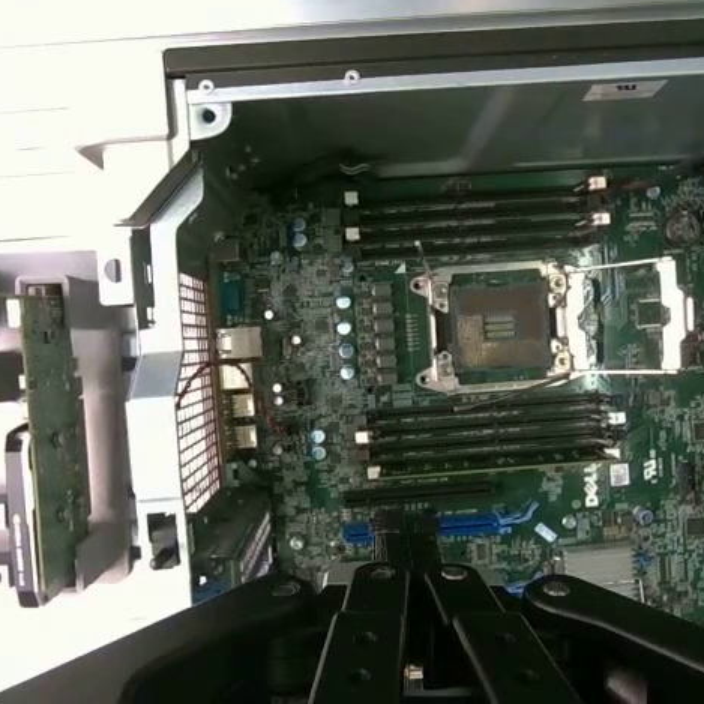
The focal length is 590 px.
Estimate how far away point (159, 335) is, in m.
0.215
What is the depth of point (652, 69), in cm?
20.4
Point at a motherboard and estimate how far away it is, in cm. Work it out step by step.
Pixel: (490, 352)
Edges: (472, 176), (488, 569)
Span in the image = sqrt((488 - 472)^2 + (569 - 176)^2) = 393 px
Real span ≈ 23.5 cm
Depth = focal length * real span / span in the image = 590 * 23.5 / 393 = 35.3 cm
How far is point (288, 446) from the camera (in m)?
0.349
